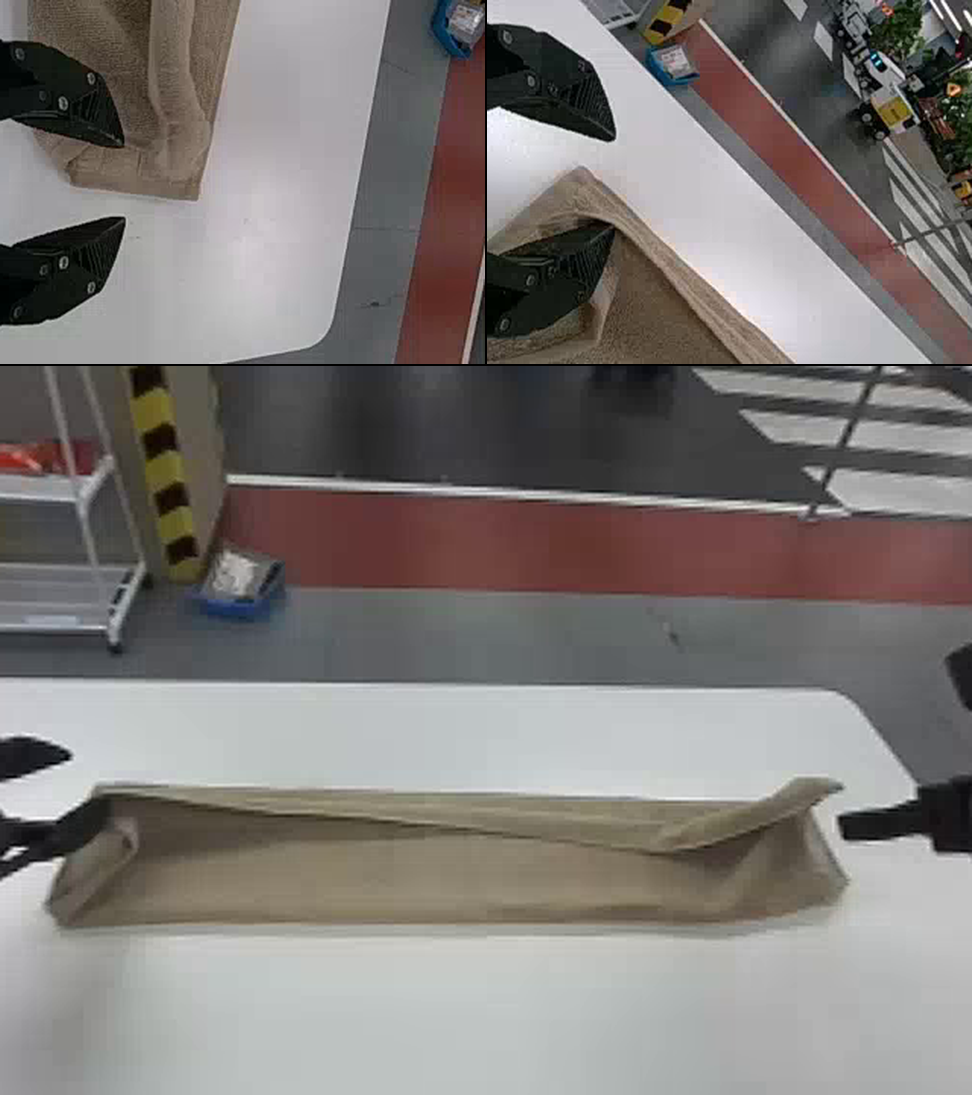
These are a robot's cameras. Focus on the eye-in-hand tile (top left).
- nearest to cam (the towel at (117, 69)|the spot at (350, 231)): The towel at (117, 69).
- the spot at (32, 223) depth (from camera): 0.247 metres.
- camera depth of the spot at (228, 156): 0.323 metres.
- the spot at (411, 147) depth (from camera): 1.750 metres.
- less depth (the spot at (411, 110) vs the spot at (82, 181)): The spot at (82, 181).
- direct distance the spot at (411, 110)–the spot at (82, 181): 1.810 metres.
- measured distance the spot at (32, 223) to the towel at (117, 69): 0.134 metres.
